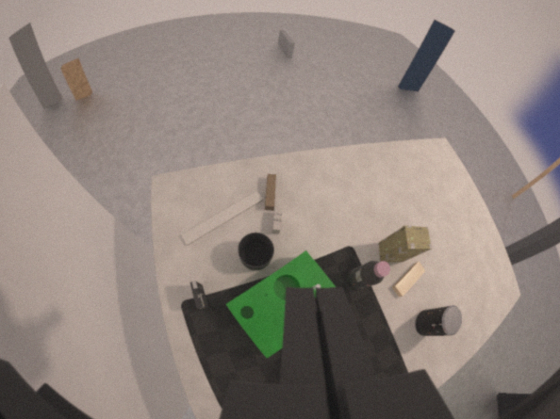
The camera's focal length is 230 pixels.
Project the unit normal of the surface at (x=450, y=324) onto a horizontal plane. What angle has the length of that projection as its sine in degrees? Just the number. 1
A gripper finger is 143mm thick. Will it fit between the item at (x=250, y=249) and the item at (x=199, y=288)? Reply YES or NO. NO
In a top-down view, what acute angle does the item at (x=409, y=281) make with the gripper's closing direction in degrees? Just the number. 35
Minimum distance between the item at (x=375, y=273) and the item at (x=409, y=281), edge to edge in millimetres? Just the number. 77
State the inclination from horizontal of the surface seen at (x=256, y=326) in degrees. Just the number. 0
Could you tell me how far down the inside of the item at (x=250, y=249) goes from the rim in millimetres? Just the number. 58
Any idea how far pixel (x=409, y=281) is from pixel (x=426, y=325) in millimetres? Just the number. 128
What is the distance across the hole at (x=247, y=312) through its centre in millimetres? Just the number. 26
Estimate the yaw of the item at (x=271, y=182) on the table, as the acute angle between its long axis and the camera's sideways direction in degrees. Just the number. 88
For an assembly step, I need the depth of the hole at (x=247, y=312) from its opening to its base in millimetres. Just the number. 24
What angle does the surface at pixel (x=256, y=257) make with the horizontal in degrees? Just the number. 0
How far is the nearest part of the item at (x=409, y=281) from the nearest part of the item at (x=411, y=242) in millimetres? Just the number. 29
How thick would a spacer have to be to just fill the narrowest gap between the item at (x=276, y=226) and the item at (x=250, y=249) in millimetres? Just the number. 32
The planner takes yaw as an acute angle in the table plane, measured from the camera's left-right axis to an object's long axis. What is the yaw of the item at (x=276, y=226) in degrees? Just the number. 85
